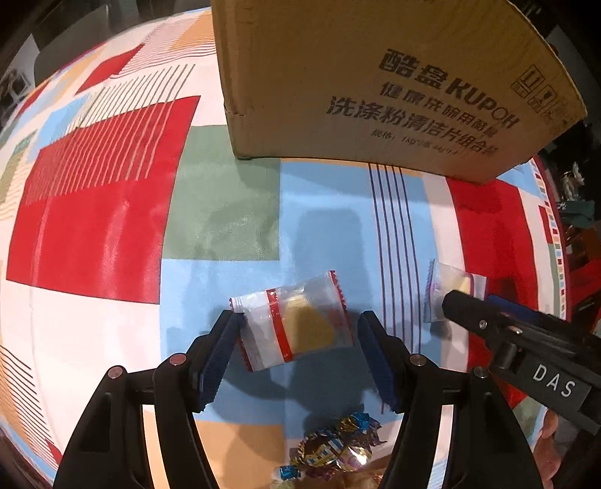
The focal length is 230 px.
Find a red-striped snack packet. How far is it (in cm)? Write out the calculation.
Position in the image: (303, 318)
Opposite edges: (283, 286), (301, 355)
Apparent size = sqrt((301 - 283)^2 + (355 - 286)^2) = 71 px
Actual size ≈ 3.9 cm
Distance = focal length * actual size / apparent size = 230 * 3.9 / 71 = 12.6 cm
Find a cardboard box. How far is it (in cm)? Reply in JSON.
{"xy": [455, 88], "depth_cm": 6.9}
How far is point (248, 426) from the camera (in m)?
0.11
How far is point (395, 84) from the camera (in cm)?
7.7
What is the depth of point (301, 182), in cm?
14.3
